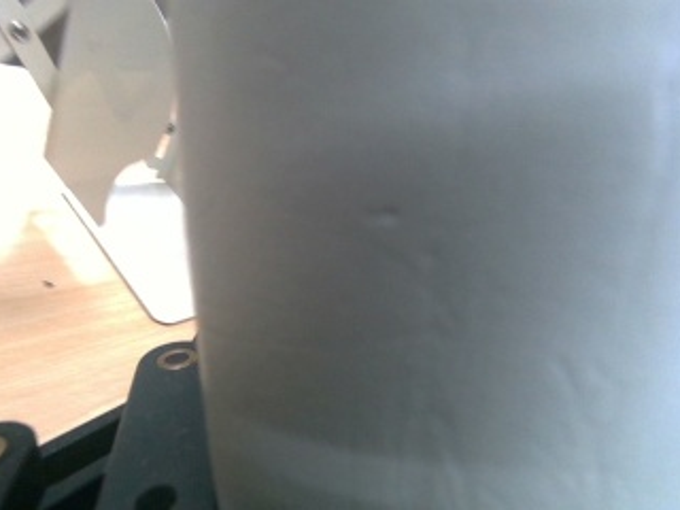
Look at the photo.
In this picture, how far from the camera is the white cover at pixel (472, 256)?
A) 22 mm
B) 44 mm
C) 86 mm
B
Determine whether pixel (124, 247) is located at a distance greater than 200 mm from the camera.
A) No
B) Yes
B
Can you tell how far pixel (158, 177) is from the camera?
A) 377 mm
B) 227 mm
A
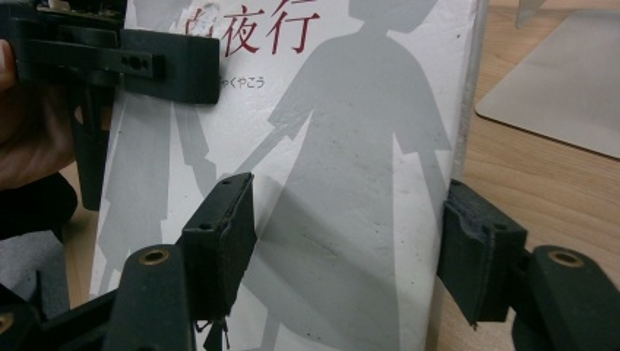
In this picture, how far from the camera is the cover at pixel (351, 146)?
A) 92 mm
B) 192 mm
A
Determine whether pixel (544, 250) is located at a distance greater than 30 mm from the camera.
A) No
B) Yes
B
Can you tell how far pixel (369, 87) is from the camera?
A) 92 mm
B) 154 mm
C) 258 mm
A
